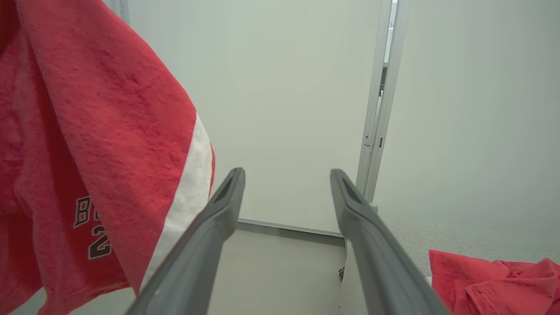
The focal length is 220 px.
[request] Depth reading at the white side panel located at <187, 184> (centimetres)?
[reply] 16.3
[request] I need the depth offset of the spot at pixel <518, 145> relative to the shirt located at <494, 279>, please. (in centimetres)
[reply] 44.1
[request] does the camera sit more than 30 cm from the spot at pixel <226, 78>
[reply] Yes
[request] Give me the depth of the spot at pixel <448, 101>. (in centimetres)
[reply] 69.1
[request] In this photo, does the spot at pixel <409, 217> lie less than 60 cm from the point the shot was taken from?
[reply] No
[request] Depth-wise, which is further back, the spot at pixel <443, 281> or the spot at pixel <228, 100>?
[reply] spot at pixel <228, 100>
